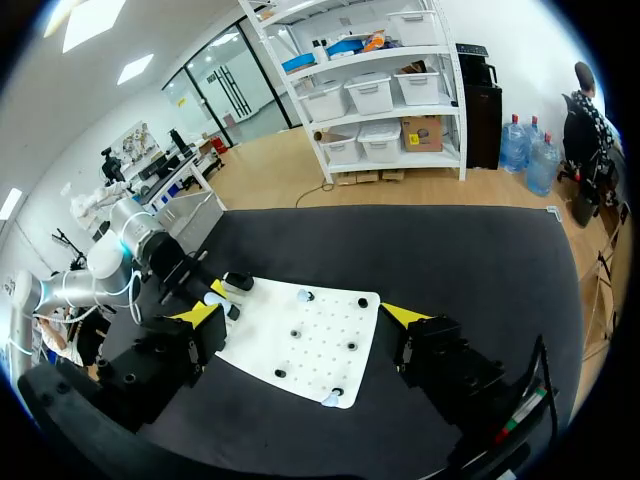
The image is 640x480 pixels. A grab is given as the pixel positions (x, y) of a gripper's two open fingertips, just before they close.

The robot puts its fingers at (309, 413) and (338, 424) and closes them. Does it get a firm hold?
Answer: No

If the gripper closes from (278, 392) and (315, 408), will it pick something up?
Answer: No

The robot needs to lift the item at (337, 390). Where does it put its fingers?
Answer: [[320, 391], [349, 401]]

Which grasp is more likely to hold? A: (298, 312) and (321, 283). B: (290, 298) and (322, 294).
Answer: A

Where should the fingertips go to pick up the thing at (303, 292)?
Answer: [[300, 305], [311, 286]]

